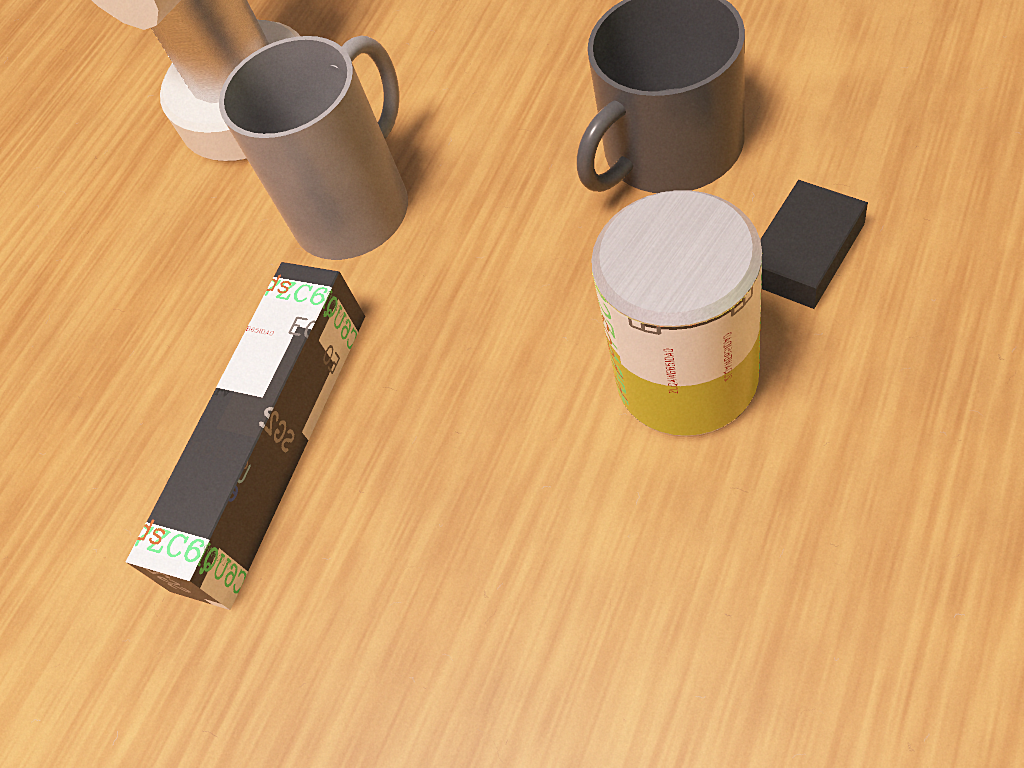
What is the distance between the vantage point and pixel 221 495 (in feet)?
1.622

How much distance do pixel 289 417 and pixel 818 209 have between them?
0.306 metres

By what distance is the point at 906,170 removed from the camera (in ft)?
1.866

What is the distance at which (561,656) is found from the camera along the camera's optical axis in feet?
1.535

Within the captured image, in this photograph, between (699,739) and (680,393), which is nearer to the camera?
(699,739)

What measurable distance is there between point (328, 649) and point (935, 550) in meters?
0.291

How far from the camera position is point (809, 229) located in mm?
537

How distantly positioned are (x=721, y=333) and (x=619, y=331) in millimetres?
45

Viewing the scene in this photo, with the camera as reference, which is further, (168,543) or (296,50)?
(296,50)

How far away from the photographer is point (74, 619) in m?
0.528

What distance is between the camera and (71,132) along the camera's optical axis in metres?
0.732

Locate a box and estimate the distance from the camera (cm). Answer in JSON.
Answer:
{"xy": [809, 242], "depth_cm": 53.2}

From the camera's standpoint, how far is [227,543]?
0.499 metres

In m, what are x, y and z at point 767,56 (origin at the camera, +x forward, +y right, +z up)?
(0.634, 0.162, 0.207)

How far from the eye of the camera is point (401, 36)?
0.714m

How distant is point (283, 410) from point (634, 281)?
0.204 m

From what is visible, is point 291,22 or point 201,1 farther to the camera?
point 291,22

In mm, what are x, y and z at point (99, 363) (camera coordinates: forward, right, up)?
(615, -253, 13)
